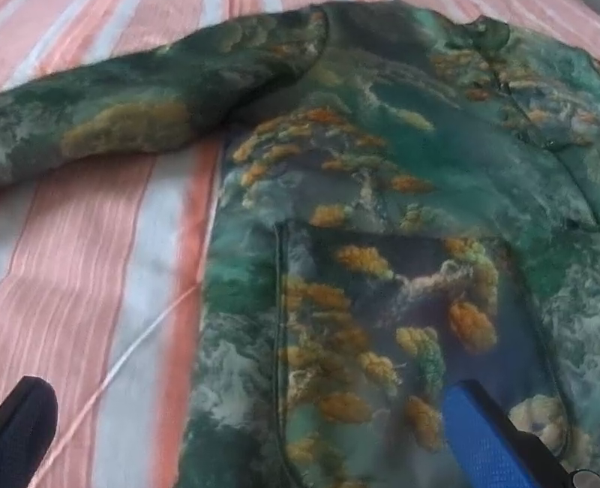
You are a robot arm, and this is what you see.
(1) Say whether the green jacket @ <441, 218> is located less than 10 centimetres from the camera that shot this. (yes/no)
Solution: No
(2) Say whether point <313, 417> is located less than 10 centimetres from the camera that shot this. (yes/no)
Solution: No
(3) Say whether the striped bed @ <73, 233> is located less than 20 centimetres from the camera that shot this. (yes/no)
Solution: No
(4) Say whether point <434, 76> is located less than 20 centimetres from the camera that shot this. (yes/no)
Solution: No
(5) Say whether point <43, 374> is located less than 10 centimetres from the camera that shot this. (yes/no)
Solution: No
(6) Say whether point <323, 73> is located less than 60 centimetres from the camera that shot this. (yes/no)
Solution: Yes
(7) Let me know the depth of point <120, 445>. Reply in plain English.
Solution: The depth is 17.9 centimetres.
(8) Give the depth of point <235, 184> relative to the camera. Reply in plain English.
Solution: The camera is 27.0 centimetres from point <235, 184>.
